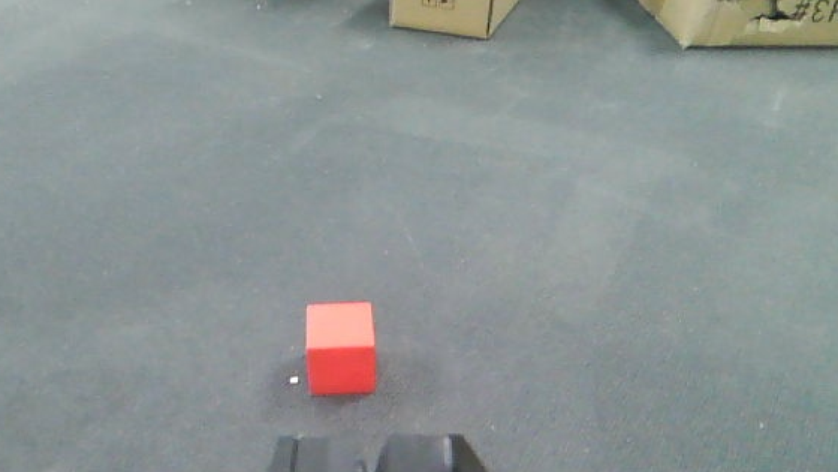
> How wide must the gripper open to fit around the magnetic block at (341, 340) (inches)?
1.3 in or so.
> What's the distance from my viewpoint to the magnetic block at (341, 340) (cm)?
It's roughly 37.4 cm from the lens.
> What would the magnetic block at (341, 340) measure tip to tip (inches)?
About 1.9 in, I think.
